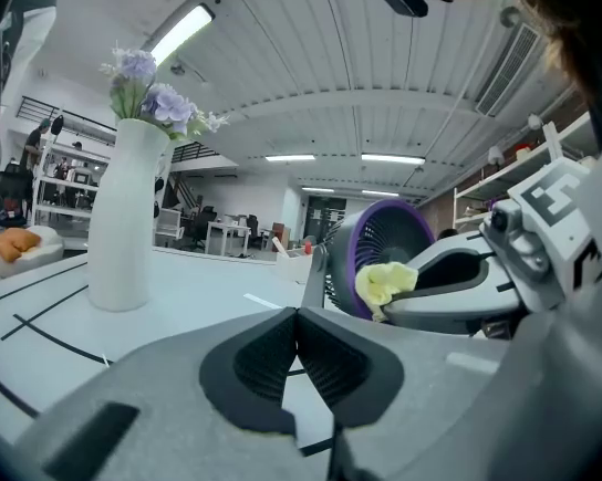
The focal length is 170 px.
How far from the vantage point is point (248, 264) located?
1.686 ft

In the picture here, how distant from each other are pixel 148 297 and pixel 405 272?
0.307m

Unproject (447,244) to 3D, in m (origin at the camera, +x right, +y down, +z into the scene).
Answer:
(0.136, 0.007, 0.127)

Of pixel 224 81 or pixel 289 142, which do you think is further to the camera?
pixel 289 142

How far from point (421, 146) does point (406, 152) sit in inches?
13.92

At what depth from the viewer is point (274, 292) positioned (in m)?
0.325

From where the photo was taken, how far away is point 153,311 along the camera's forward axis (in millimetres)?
160

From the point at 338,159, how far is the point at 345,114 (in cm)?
164.1

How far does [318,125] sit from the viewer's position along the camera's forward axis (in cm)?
262.1

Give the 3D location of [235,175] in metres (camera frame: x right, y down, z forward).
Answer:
(-2.227, -2.188, 5.121)

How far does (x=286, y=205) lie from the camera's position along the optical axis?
507.8 centimetres

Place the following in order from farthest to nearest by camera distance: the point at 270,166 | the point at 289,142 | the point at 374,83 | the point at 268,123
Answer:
1. the point at 270,166
2. the point at 289,142
3. the point at 268,123
4. the point at 374,83

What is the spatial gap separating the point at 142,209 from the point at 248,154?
191.95 inches

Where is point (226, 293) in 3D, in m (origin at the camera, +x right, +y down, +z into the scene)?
(-0.129, 0.094, 0.271)

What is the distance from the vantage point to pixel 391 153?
309.4 centimetres

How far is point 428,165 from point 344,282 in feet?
14.945

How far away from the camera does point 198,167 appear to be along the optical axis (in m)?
4.873

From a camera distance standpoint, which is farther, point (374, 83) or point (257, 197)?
point (257, 197)

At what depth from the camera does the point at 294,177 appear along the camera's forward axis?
5111mm

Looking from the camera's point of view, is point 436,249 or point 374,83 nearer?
point 436,249

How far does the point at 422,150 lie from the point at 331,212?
3.025 meters

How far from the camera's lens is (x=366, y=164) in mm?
3790

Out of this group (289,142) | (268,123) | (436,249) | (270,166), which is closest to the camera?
(436,249)
